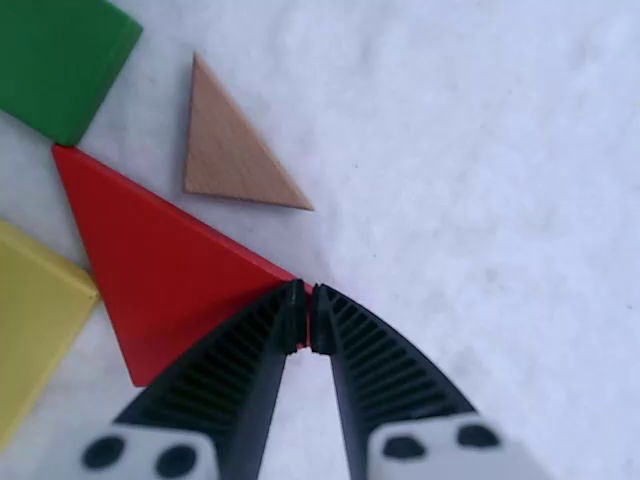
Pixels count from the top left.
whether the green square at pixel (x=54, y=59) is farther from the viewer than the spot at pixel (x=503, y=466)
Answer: Yes
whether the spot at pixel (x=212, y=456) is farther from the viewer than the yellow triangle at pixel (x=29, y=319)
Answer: No
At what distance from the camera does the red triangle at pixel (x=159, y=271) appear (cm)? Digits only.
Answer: 11.9
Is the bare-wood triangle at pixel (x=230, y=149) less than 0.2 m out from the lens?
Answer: Yes
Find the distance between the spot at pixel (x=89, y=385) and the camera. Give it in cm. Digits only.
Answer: 13.3
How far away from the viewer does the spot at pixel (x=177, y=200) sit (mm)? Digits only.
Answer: 126
